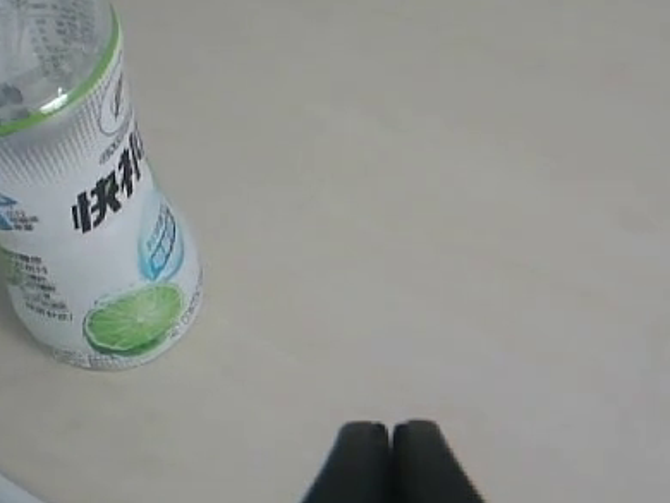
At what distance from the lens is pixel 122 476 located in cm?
31.6

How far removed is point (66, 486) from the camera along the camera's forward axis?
1.032 ft

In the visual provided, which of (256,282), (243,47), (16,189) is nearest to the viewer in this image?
(16,189)

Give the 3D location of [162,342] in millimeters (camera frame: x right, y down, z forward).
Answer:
(-66, 35, 332)

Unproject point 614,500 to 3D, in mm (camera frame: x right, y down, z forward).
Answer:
(102, 91, 306)

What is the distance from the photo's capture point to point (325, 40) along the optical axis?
43.3 cm

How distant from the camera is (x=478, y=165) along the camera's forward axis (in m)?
0.389

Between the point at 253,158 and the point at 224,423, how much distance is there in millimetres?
128

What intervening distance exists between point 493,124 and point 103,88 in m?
0.234

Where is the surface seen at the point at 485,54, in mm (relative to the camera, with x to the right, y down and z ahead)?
(77, -101, 428)

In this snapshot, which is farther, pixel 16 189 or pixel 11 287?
pixel 11 287

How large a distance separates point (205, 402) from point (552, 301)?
14.7 centimetres

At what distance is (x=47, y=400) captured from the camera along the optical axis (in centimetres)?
33.3

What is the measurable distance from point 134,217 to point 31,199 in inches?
1.53

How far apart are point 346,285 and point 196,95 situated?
0.127 metres

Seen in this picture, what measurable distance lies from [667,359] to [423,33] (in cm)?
20.6

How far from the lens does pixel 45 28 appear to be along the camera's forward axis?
0.654 feet

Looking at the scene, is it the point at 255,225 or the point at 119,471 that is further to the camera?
the point at 255,225

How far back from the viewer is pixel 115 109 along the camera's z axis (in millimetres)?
221

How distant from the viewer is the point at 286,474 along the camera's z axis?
1.033ft

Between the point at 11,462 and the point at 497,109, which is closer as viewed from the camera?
the point at 11,462

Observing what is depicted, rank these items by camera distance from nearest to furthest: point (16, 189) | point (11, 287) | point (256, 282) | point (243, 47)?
1. point (16, 189)
2. point (11, 287)
3. point (256, 282)
4. point (243, 47)

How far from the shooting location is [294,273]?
14.23 inches
